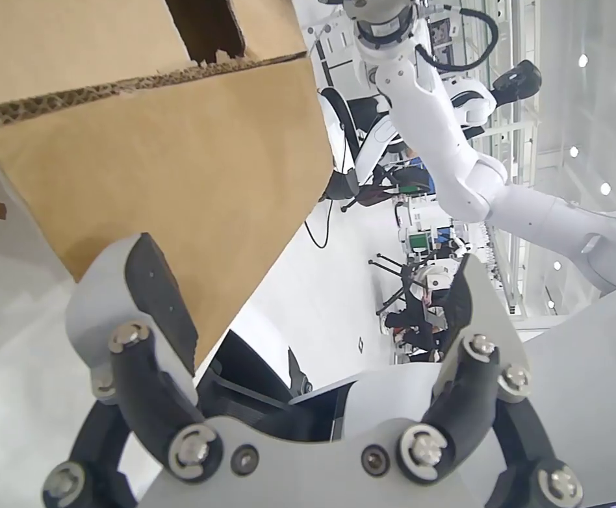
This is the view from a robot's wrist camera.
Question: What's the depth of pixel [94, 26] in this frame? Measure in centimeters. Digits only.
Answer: 11.0

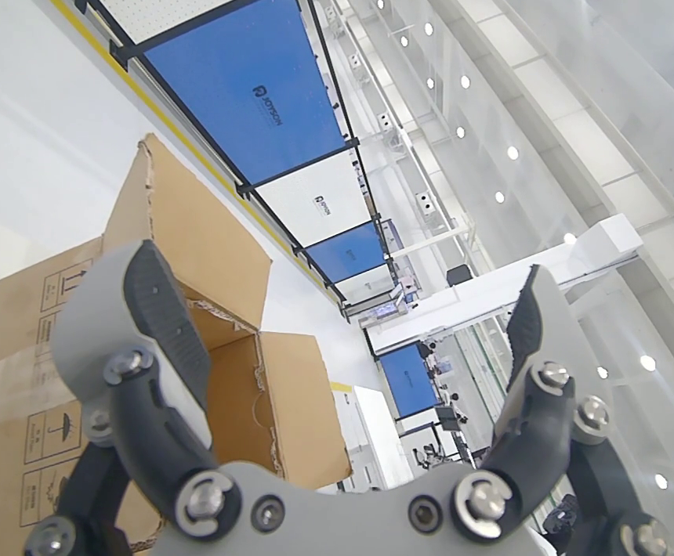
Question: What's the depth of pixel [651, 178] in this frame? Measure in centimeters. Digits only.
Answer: 569.8

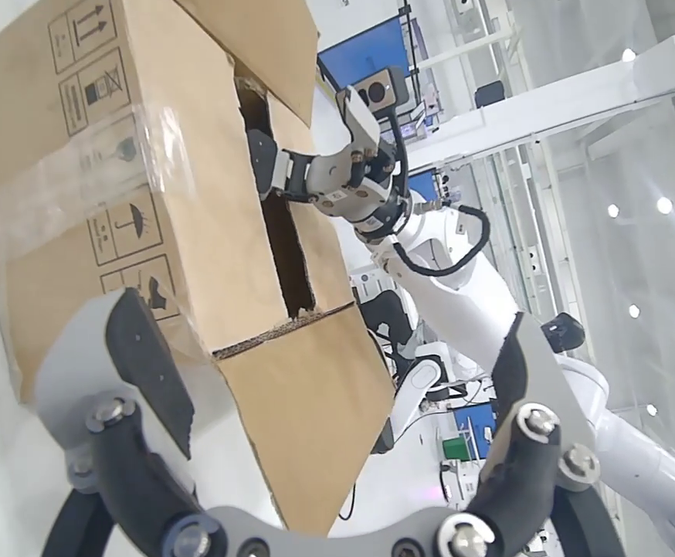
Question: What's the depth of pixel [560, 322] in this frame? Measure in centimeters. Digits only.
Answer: 197.2

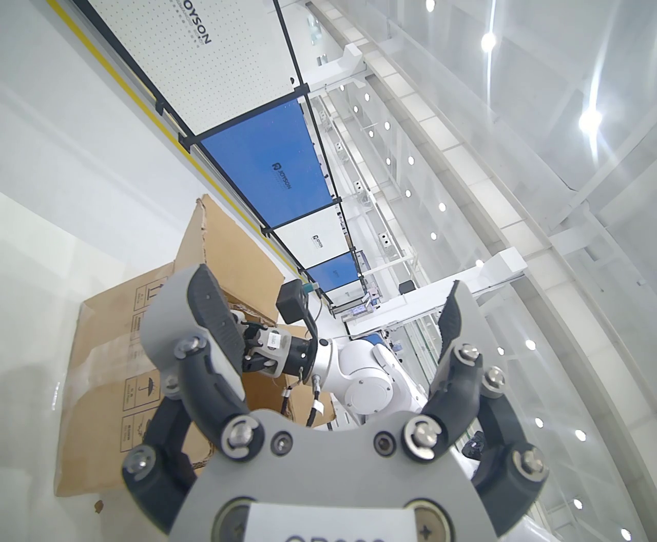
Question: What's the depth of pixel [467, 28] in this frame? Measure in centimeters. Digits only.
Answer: 508.6

